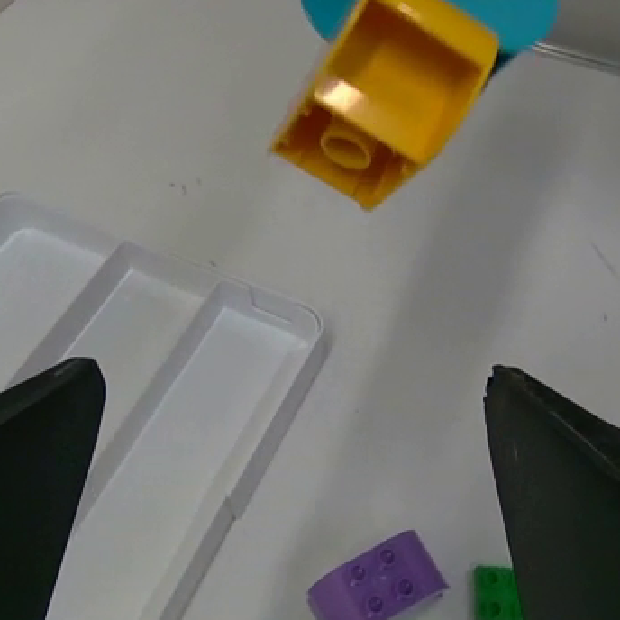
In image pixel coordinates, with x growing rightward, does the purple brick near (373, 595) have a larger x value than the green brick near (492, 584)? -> no
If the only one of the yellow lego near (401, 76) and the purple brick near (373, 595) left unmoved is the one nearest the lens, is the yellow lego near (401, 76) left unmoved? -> yes
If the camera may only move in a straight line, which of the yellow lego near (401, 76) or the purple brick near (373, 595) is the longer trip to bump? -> the purple brick
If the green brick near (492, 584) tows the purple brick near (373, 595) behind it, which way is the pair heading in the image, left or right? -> right
